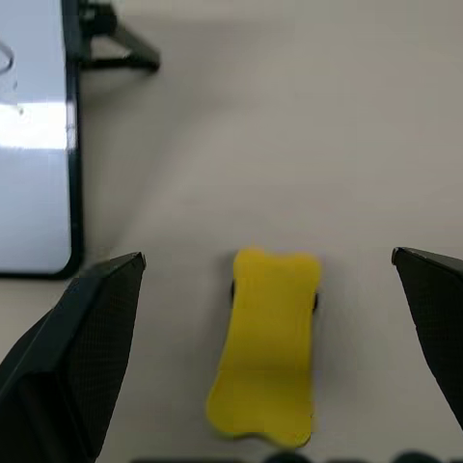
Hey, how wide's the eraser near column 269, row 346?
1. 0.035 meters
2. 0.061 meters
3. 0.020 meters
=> 1.
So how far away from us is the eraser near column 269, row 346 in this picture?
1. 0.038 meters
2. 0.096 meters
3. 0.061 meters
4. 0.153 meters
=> 4.
